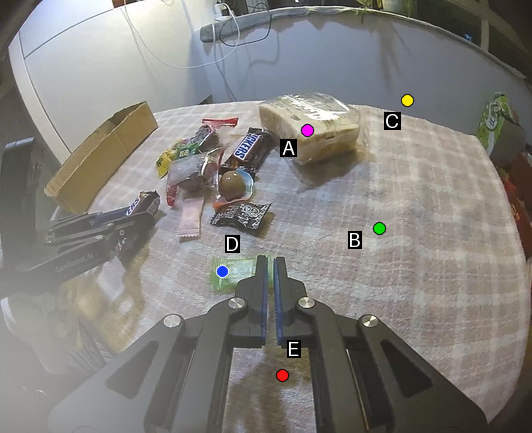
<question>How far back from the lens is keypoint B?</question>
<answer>5.7 in</answer>
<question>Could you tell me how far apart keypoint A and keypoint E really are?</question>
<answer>7.5 in</answer>
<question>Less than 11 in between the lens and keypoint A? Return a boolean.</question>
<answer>true</answer>
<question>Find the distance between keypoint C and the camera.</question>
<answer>19.9 in</answer>
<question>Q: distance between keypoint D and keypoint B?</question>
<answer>4.9 in</answer>
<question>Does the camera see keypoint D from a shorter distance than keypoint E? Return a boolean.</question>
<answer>false</answer>
